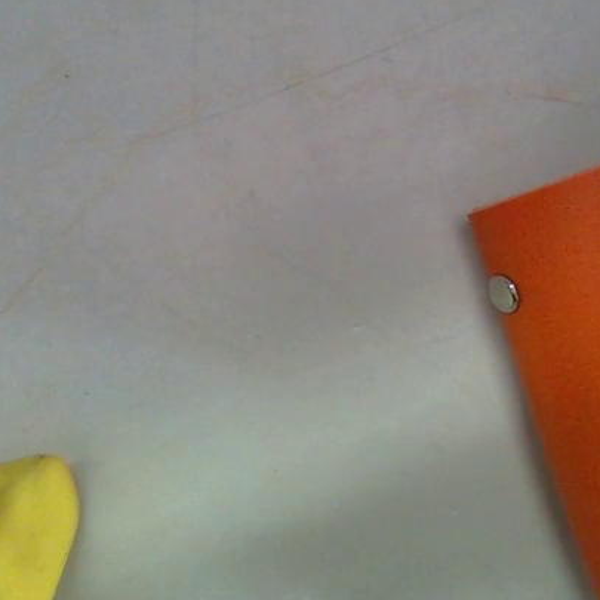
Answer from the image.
Q1. quick check: the silver snap left or right of the tool tip
Reply in plain English.
A1. To line up with the silver snap, the gripper must shift right.

Q2. Forward distance along the gripper's axis, fingertips to the silver snap? Reply in plain English.
A2. Only counting the approach direction, the silver snap is forward of the fingertip plane by 1.1 centimeters.

